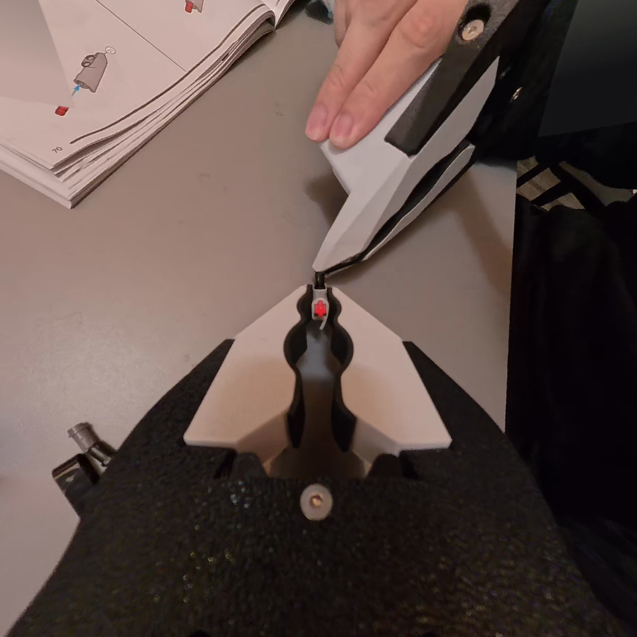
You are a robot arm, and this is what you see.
Who is nearer to the camera, the surface at (276,397) or the surface at (567,519)?
surface at (276,397)
the surface at (403,316) vs the surface at (366,372), which is further away
surface at (403,316)
Could you check if the surface at (128,620) is closer to the camera than 7 centimeters? Answer yes or no.
yes
Distance of the surface at (366,372) relative to the surface at (367,431)? Measure in centimetres.
2
As seen in the photo, which lies farther from the camera: the surface at (367,431) or the surface at (572,545)?
surface at (572,545)
Using depth, how far is the surface at (403,316) from the surface at (128,620)? Measure in centimetres.
17
